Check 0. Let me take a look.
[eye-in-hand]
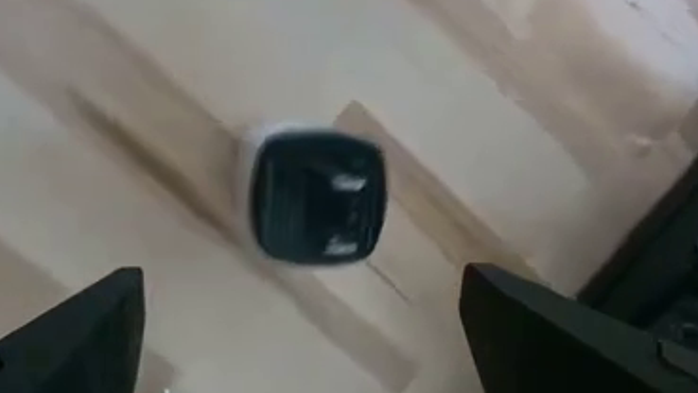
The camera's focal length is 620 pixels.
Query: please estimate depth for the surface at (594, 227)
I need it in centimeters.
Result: about 19.7 centimeters
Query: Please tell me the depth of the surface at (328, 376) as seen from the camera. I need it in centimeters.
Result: about 18.0 centimeters
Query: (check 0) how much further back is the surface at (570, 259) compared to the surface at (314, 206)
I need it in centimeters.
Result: about 6.3 centimeters
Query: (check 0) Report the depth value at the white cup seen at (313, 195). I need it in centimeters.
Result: about 13.3 centimeters
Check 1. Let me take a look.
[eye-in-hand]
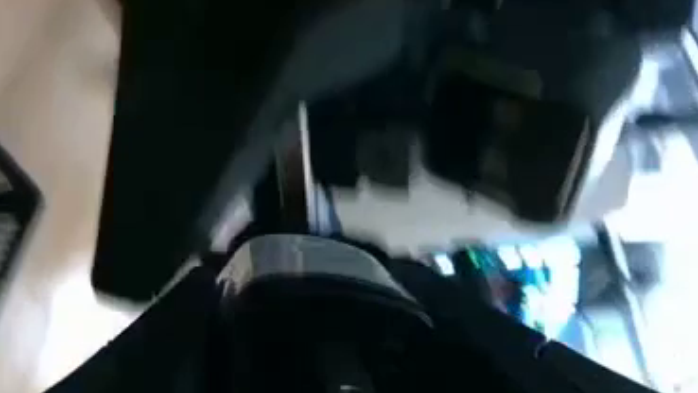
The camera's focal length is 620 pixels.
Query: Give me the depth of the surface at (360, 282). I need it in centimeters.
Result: about 8.2 centimeters
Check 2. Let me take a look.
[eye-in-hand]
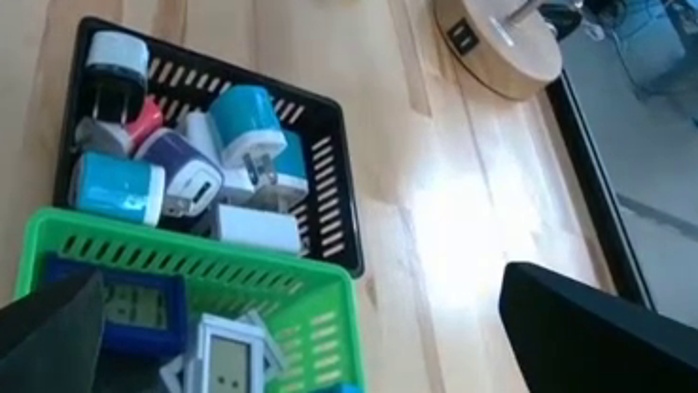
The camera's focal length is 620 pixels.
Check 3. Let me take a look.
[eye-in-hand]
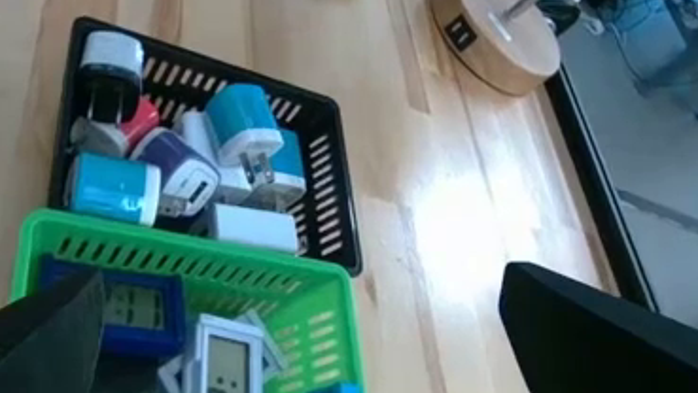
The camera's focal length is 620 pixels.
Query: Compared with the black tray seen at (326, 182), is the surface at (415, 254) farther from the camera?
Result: yes
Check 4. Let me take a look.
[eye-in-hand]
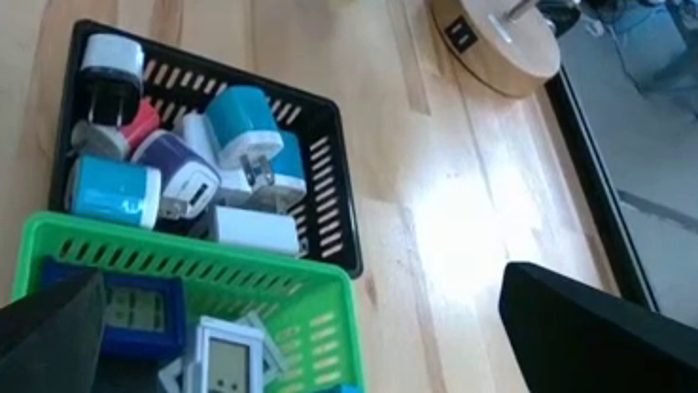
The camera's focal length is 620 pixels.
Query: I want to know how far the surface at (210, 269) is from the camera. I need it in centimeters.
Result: about 27.1 centimeters
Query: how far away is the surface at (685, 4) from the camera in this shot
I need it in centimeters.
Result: about 345.1 centimeters
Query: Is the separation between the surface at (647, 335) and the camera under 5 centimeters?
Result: no
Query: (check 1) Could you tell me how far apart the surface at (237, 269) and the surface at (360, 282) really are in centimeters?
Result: about 2.2 centimeters
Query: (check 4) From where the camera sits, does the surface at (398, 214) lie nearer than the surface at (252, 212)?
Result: no
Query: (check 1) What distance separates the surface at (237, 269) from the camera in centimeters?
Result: about 9.3 centimeters
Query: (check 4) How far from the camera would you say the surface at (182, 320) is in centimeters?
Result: about 25.8 centimeters
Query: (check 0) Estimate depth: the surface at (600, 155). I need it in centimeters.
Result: about 19.3 centimeters
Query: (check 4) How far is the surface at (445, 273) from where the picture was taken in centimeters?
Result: about 43.7 centimeters
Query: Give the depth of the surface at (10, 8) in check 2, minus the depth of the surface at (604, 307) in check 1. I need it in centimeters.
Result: -349.9 centimeters
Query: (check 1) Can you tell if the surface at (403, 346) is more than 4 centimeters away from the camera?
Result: yes
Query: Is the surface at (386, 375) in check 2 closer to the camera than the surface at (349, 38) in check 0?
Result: no
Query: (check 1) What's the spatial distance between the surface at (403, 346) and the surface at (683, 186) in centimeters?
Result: about 409.3 centimeters
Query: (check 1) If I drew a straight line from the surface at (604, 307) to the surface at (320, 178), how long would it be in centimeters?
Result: about 397.3 centimeters
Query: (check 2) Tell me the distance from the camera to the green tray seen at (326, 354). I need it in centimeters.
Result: about 29.2 centimeters
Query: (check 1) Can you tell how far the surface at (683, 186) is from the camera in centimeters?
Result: about 373.5 centimeters
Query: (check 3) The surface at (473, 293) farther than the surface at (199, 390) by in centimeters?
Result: about 19.1 centimeters
